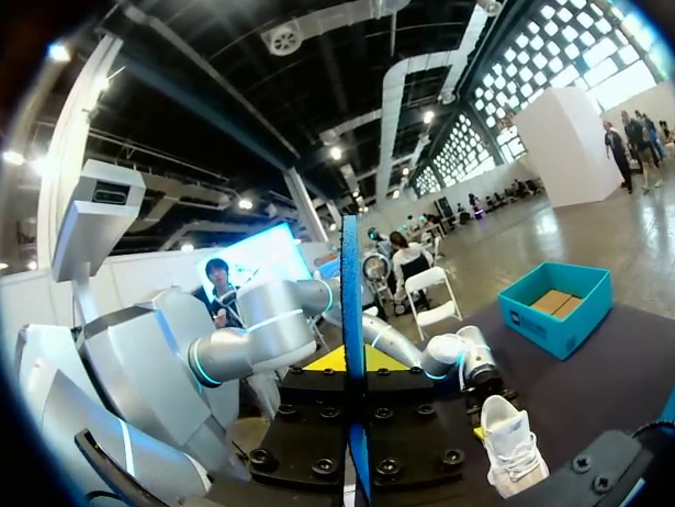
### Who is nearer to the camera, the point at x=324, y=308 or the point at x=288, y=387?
The point at x=288, y=387.

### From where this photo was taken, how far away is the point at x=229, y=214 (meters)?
6.15 m.

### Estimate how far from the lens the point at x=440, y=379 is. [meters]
0.56 m.

